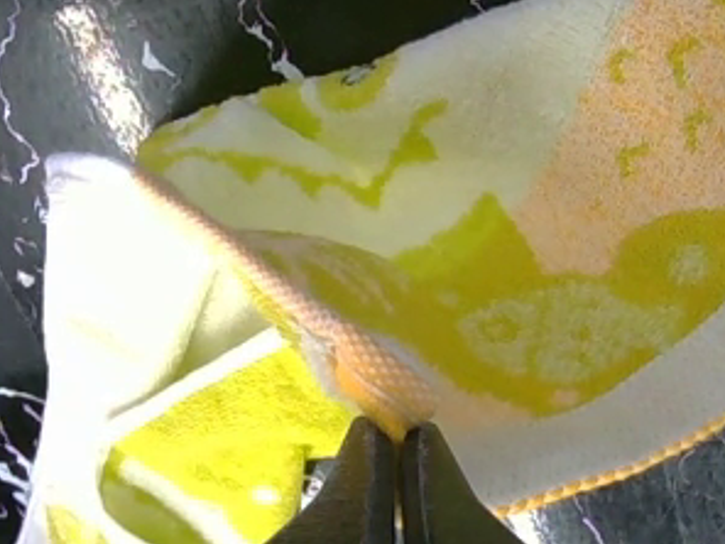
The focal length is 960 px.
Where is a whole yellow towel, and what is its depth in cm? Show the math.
Location: (537, 231)
Opposite edges: (507, 7), (663, 456)
Size in pixels = √((663 - 507)² + (456 - 7)²) = 475 px
Actual size ≈ 10.9 cm
Depth = focal length · actual size / size in pixels = 960 · 10.9 / 475 = 22.0 cm
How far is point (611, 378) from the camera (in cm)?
20.6
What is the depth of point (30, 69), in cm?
27.6
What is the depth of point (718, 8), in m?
0.20
